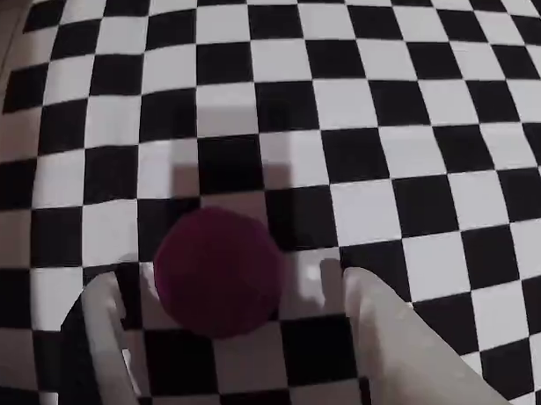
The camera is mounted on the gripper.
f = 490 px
From this vantage point, how far off is the spot at pixel <369, 148>?
[a] 0.16 m
[b] 0.27 m
[c] 0.45 m
a
From this vantage point, how far off is the pink ball at <218, 271>?
[a] 0.04 m
[b] 0.07 m
[c] 0.02 m
[d] 0.11 m
d
From this vantage point, how far off is the spot at pixel <442, 138>?
[a] 0.07 m
[b] 0.16 m
b
From this vantage point, how far off is the spot at pixel <405, 64>?
[a] 0.29 m
[b] 0.17 m
b
From this vantage point, how far off is the spot at pixel <479, 287>?
[a] 0.14 m
[b] 0.20 m
[c] 0.10 m
a
